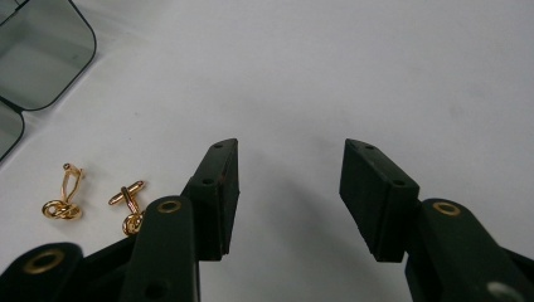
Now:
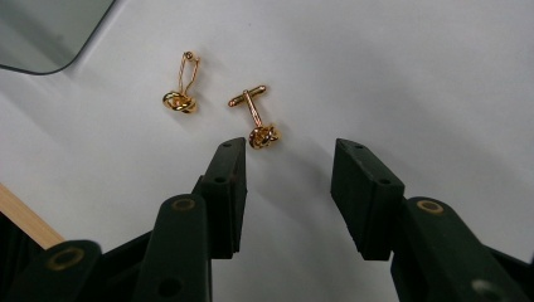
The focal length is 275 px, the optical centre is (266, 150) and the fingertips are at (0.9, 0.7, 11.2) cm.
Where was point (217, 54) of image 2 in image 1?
[102, 166]
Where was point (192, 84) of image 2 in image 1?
[74, 193]
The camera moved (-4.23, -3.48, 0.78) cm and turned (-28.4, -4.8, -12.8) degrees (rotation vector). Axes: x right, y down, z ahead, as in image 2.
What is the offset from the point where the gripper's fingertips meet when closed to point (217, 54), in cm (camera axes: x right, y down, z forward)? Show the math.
Match in image 1: (102, 166)
Lens distortion: small
Without the rotation = (102, 166) rotated by (28.4, 4.8, 12.8) degrees = (129, -15)
Shift in x = 129 - 217 = -88 px
Pixels from centre = 129 - 266 = -137 px
Depth = (focal length × move right - pixels from centre × move ahead) / shift = (275 × (-4.23) - (-137) × 0.78) / (-88) = (-1163.25 - (-106.86)) / (-88) = -1056.39 / (-88) = 12.0 cm
Right of the camera = (x - centre x) × depth / focal length = (217 - 266) × 12.0 / 275 = -2.1 cm
Down from the camera = (y - centre y) × depth / focal length = (54 - 150) × 12.0 / 275 = -4.2 cm
Offset = (right, down, depth) - fingertips = (-2.1, -4.2, 12.0) - (0.9, 0.7, 11.2) = (-3.0, -4.9, 0.8) cm
Would closing now pinch that exact spot? no
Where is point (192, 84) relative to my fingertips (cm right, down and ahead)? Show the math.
Match in image 1: (74, 193)
Lens distortion: small
Without the rotation = (74, 193) rotated by (28.4, 4.8, 12.8) degrees = (103, 11)
Shift in x = 103 - 192 = -89 px
Pixels from centre = 103 - 266 = -163 px
Depth = (focal length × move right - pixels from centre × move ahead) / shift = (275 × (-4.23) - (-163) × 0.78) / (-89) = (-1163.25 - (-127.14)) / (-89) = -1036.11 / (-89) = 11.6 cm
Right of the camera = (x - centre x) × depth / focal length = (192 - 266) × 11.6 / 275 = -3.1 cm
Down from the camera = (y - centre y) × depth / focal length = (84 - 150) × 11.6 / 275 = -2.8 cm
Offset = (right, down, depth) - fingertips = (-3.1, -2.8, 11.6) - (0.9, 0.7, 11.2) = (-4.0, -3.5, 0.4) cm
Would closing now pinch that exact spot? no
